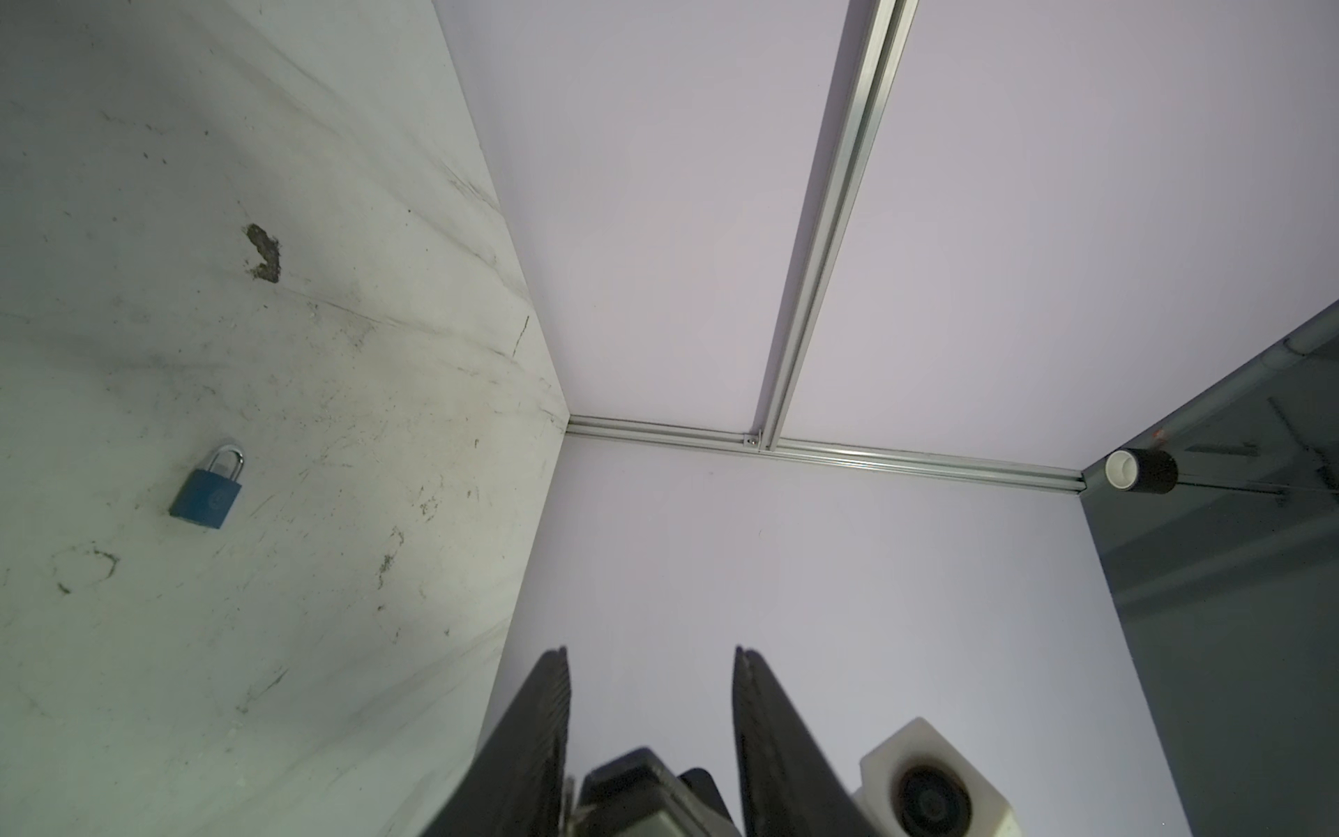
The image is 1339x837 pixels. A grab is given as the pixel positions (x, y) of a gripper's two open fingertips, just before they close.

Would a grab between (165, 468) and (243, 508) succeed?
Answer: Yes

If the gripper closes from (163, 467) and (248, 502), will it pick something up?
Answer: Yes

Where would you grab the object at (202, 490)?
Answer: [[171, 469], [243, 498]]

